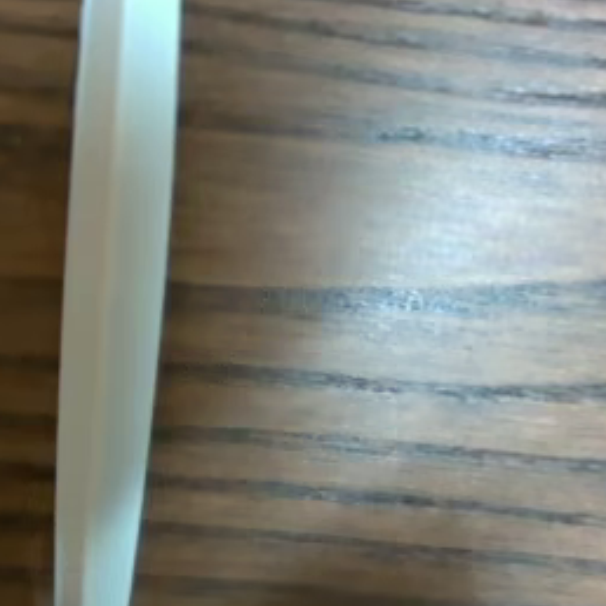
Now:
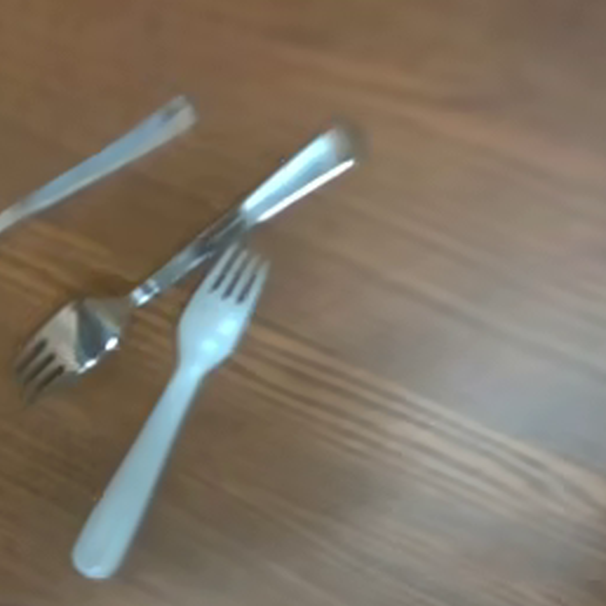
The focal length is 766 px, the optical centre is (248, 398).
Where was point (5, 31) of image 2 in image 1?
out of view
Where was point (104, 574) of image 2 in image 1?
out of view
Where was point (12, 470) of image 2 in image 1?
out of view
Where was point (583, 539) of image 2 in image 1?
out of view
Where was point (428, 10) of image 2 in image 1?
out of view
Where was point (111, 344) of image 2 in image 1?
out of view
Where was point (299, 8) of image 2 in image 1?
out of view
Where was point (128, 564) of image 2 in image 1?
out of view
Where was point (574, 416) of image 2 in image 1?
out of view
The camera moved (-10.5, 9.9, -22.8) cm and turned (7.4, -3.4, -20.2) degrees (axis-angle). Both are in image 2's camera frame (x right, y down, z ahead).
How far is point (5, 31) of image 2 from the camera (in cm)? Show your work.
Match in image 1: out of view, so can't triangulate
Depth by eye ≈ 33.4 cm
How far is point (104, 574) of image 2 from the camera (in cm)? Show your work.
Match in image 1: out of view, so can't triangulate
Depth by eye ≈ 34.3 cm
